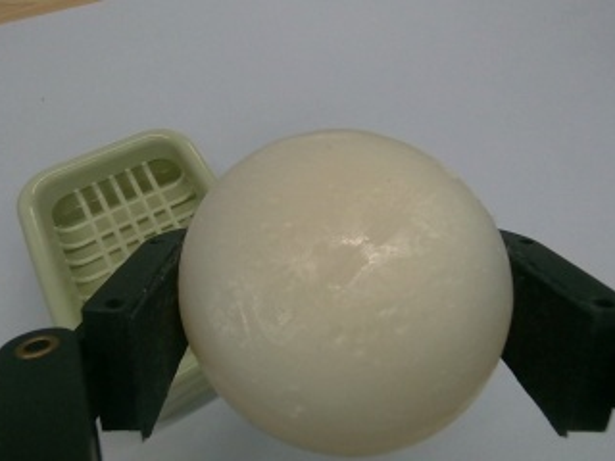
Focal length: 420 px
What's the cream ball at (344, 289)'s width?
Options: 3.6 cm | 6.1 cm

6.1 cm

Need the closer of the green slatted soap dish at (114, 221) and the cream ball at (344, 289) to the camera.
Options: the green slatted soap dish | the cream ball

the cream ball

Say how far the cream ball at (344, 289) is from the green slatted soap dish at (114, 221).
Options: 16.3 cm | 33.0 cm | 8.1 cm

16.3 cm

